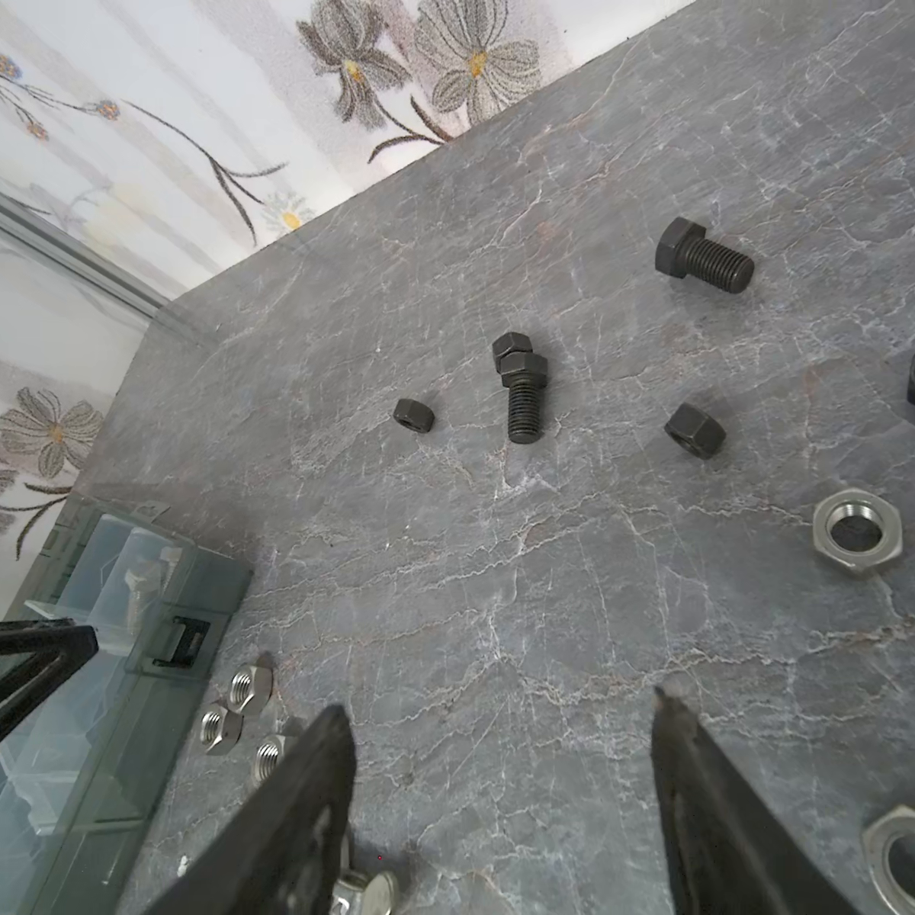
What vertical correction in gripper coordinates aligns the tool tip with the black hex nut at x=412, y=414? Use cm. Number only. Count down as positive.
3.4
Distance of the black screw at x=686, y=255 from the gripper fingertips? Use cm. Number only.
20.9
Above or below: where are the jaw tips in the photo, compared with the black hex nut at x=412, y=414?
below
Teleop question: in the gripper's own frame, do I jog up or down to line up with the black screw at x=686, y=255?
up
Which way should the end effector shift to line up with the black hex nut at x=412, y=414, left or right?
left
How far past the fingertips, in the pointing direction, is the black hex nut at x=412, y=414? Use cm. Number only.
20.9
